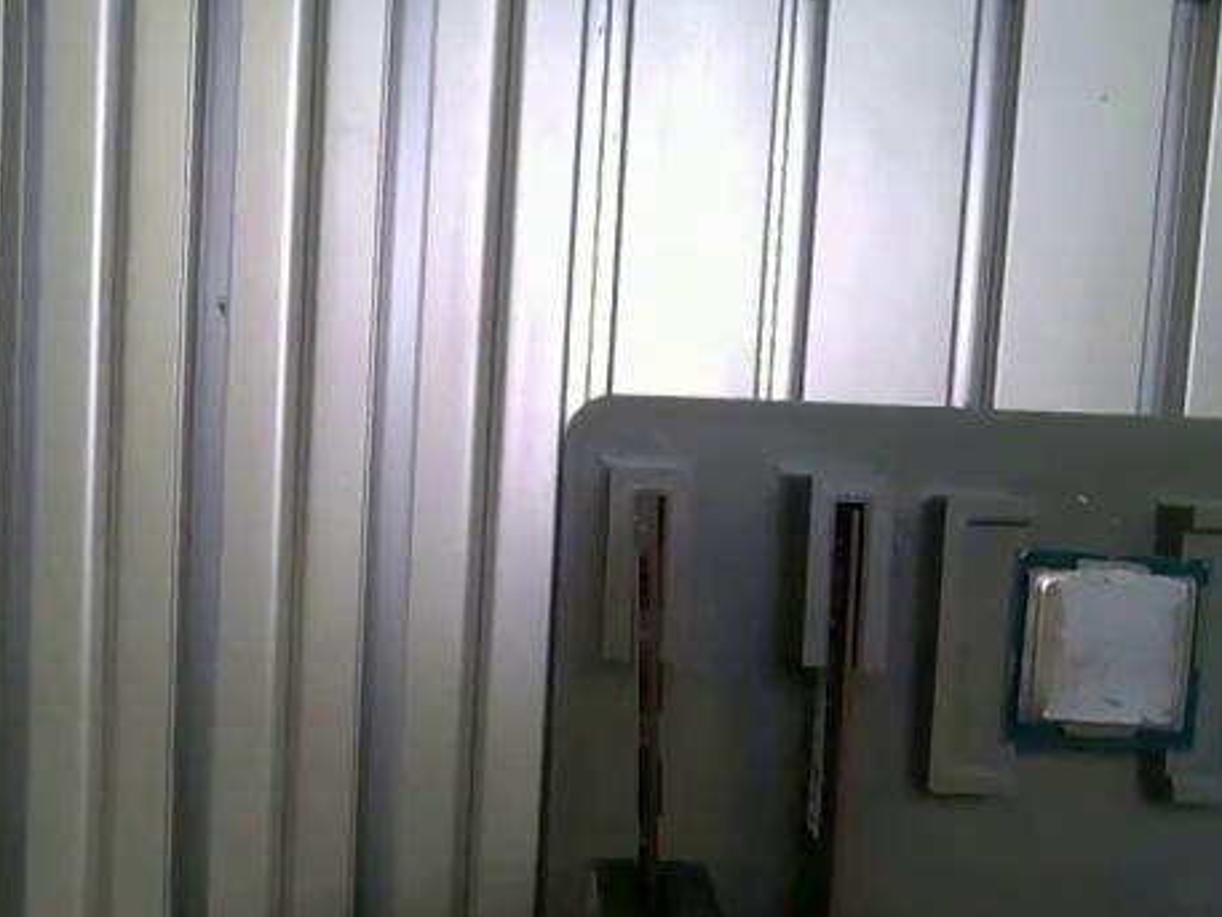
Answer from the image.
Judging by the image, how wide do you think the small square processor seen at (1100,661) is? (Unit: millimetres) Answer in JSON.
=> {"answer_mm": 34}
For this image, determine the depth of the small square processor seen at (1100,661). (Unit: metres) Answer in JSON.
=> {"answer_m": 0.200}
